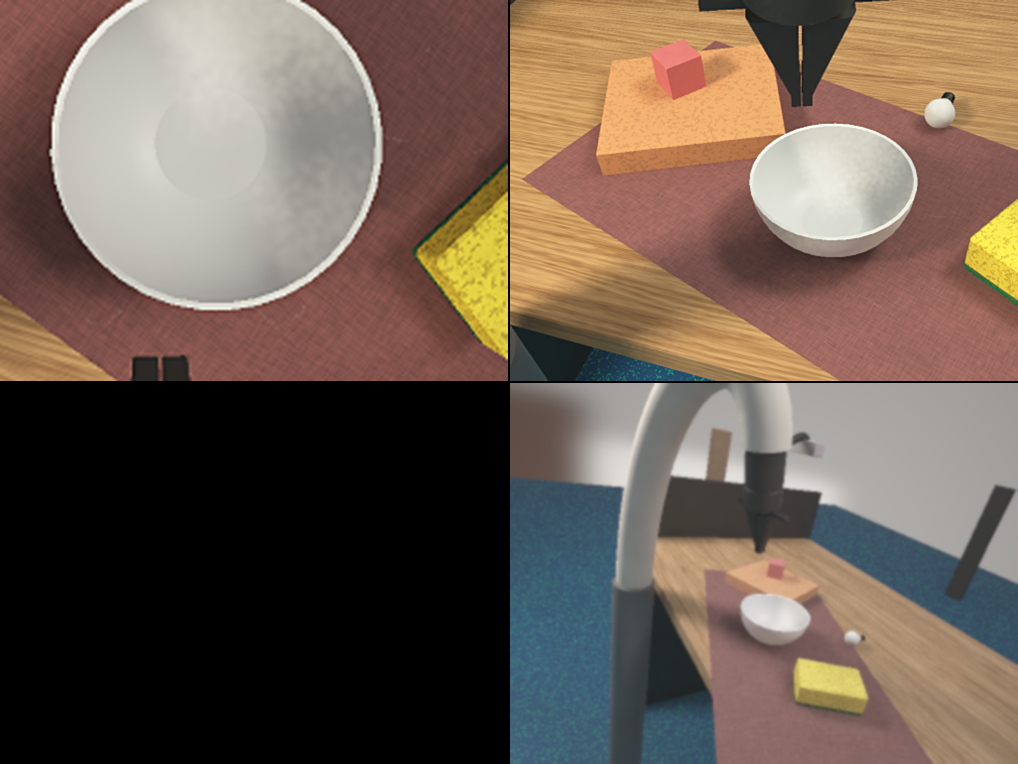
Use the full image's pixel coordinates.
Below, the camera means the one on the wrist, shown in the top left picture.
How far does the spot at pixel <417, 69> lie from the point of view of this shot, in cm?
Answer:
36.7 cm
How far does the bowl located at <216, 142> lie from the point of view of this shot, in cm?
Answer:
35.3 cm
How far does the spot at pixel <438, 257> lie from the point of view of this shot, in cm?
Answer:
33.8 cm
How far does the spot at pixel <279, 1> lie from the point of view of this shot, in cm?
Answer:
30.0 cm
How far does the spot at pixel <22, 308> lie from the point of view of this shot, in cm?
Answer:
35.0 cm
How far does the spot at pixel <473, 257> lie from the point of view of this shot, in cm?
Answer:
33.7 cm
